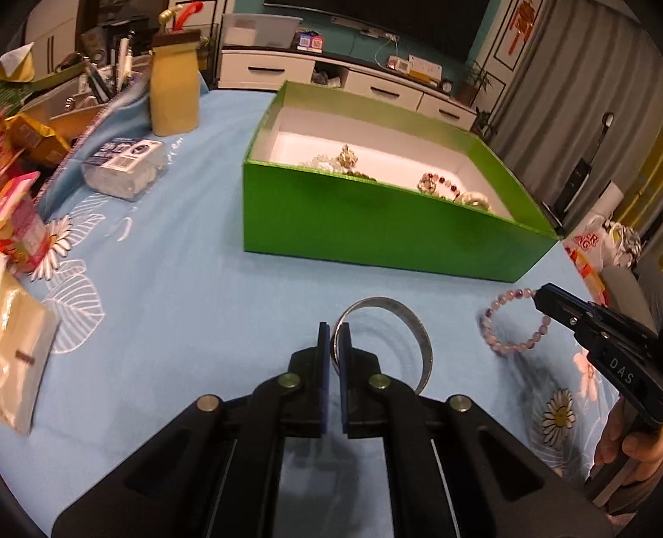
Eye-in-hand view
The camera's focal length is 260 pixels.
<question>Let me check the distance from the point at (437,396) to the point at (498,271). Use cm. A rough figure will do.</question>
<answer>14 cm</answer>
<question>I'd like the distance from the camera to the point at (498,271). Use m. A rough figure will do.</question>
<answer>0.21 m</answer>
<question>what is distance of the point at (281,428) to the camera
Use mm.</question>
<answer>65 mm</answer>
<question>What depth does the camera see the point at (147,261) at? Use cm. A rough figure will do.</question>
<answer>15 cm</answer>
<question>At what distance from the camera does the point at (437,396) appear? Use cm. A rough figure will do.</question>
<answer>15 cm</answer>
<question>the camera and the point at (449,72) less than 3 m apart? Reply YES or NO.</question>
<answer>YES</answer>
